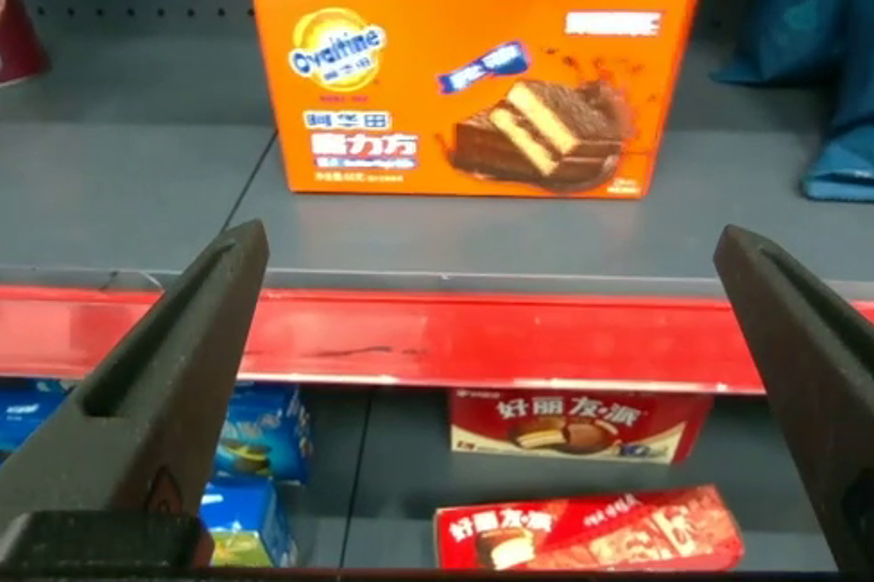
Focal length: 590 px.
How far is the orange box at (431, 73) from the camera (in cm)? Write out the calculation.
Actual size ≈ 17.1 cm
Endpoints: (267, 70), (674, 79)
Apparent size = √((674 − 267)² + (79 − 70)²) = 407 px
Depth = focal length × actual size / apparent size = 590 × 17.1 / 407 = 24.8 cm
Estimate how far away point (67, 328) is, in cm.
24.7
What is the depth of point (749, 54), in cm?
38.1
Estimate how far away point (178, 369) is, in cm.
8.2
